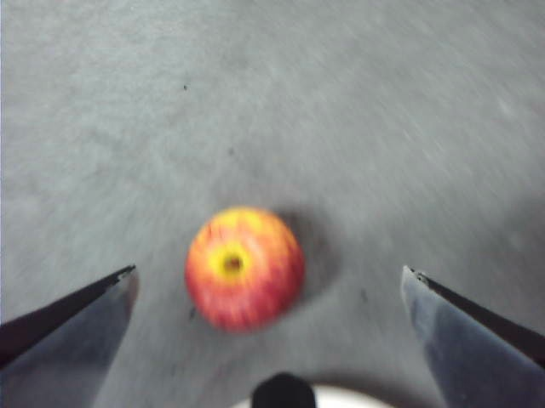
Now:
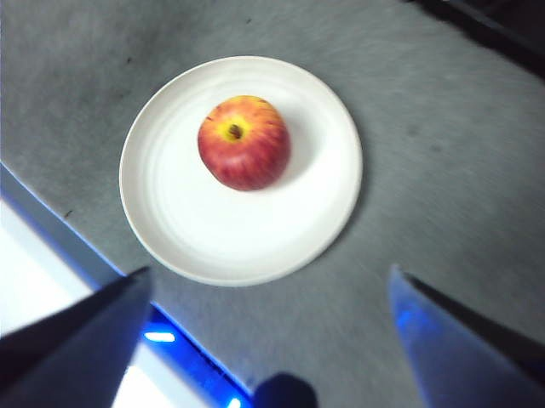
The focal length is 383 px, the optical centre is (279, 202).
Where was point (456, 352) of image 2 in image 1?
on the gripper
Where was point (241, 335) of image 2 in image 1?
out of view
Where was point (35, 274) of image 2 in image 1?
out of view
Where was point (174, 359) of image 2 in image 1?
out of view
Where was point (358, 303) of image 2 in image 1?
out of view
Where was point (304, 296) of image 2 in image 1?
out of view
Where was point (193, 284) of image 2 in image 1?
out of view
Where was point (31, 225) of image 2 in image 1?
out of view
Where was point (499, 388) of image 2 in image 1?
on the gripper
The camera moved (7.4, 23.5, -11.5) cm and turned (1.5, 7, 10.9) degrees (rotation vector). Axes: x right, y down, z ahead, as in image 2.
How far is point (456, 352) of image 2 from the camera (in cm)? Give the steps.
Match in image 1: it moves with the camera, so can't triangulate
Depth ≈ 8.9 cm
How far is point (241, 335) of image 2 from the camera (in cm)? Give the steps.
Match in image 1: out of view, so can't triangulate
Depth ≈ 31.4 cm
